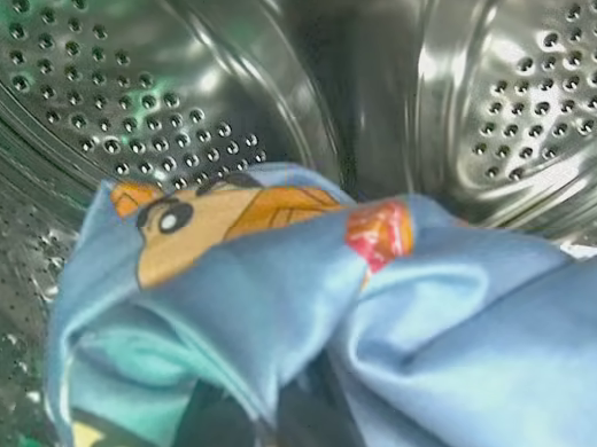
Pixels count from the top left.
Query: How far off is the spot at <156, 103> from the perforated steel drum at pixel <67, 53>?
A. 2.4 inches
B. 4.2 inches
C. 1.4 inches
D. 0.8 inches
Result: A.
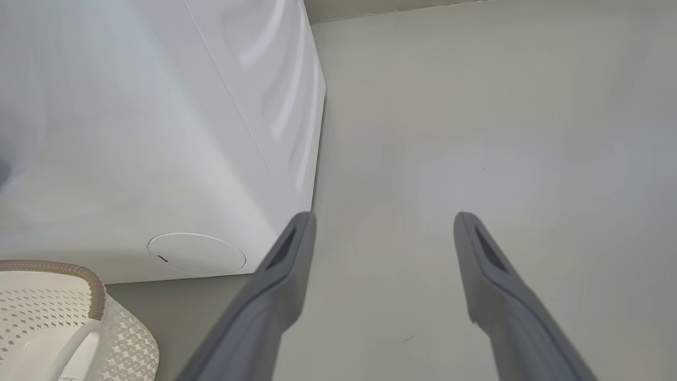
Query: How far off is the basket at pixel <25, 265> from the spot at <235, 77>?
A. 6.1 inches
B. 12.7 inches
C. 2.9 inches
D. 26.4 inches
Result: B.
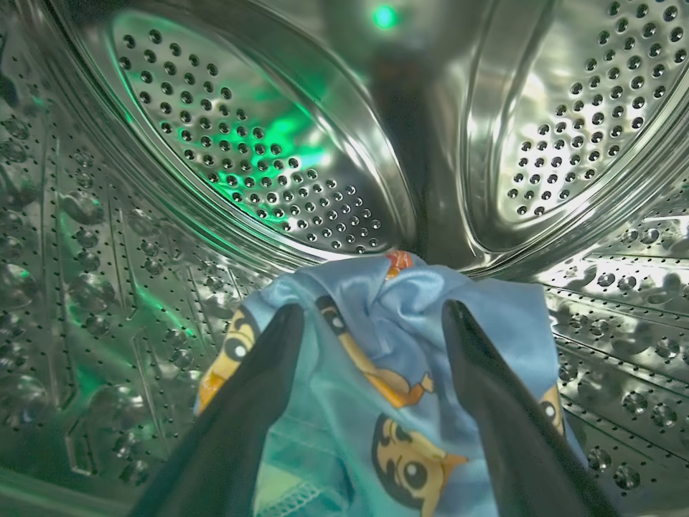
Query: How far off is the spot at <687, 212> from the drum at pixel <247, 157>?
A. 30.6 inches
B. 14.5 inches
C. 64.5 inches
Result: B.
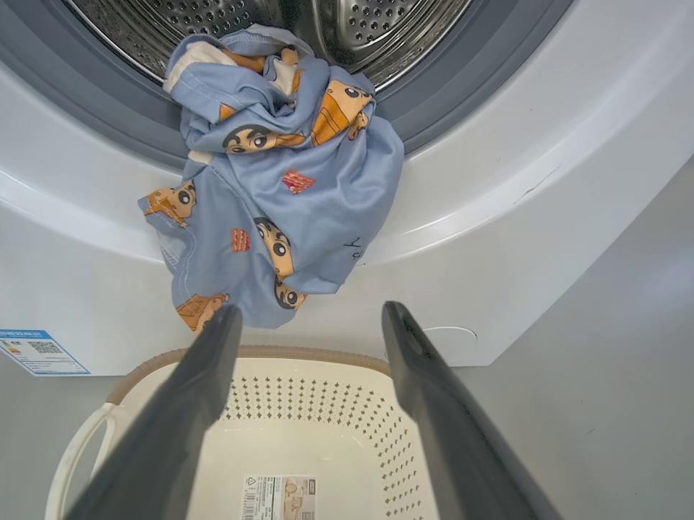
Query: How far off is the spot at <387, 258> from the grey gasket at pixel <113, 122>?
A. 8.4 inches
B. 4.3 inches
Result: A.
